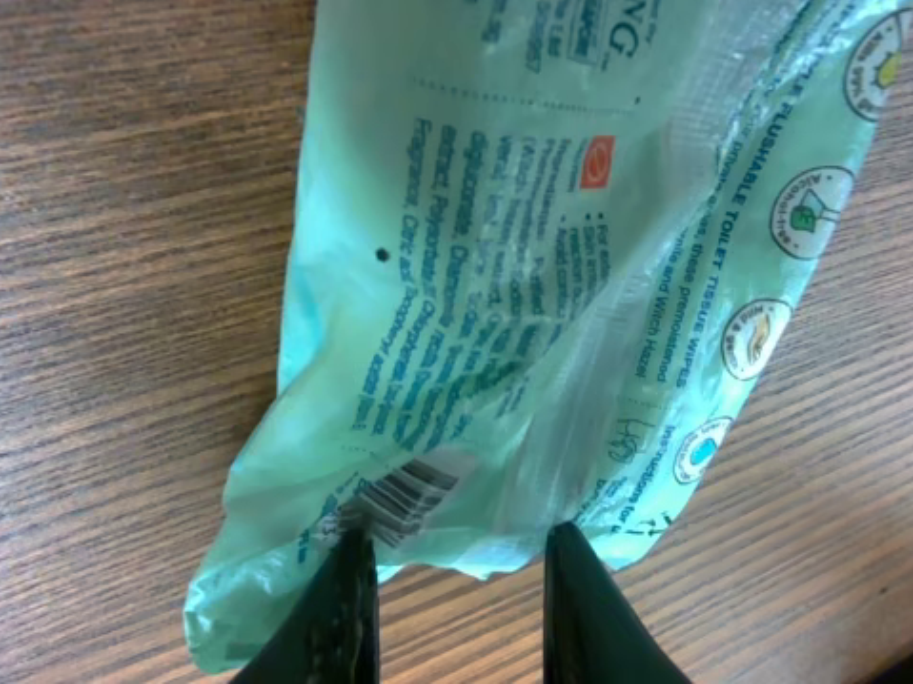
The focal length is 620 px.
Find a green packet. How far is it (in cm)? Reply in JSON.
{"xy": [582, 157], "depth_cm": 6.9}
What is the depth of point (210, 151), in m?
0.073
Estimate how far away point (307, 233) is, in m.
0.071
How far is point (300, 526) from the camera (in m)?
0.083
